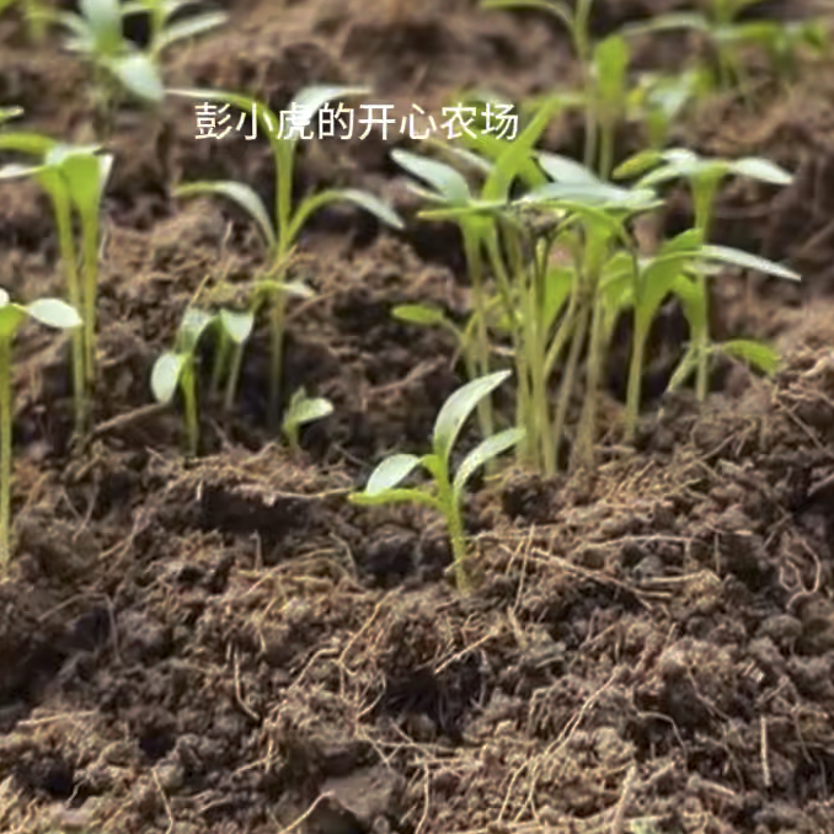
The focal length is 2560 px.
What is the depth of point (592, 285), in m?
0.393
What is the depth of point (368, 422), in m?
0.408
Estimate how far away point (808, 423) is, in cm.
38.2
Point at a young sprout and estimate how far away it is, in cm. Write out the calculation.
Location: (284, 206)
Opposite edges: (276, 418), (292, 100)
Size in the image = √((292 − 276)² + (418 − 100)²) = 318 px
Physical size ≈ 5.1 cm
Distance = focal length × physical size / size in the image = 2560 × 5.1 / 318 = 41.1 cm
